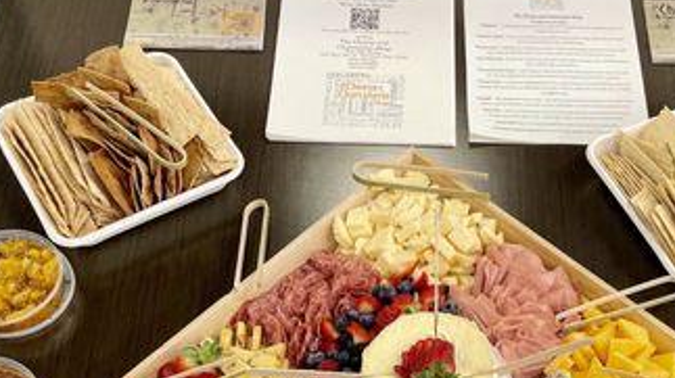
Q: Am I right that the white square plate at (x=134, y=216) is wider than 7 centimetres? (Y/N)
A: Y
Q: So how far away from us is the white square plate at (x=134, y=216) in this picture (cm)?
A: 100.0
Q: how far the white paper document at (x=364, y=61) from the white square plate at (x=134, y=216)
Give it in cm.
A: 30.2
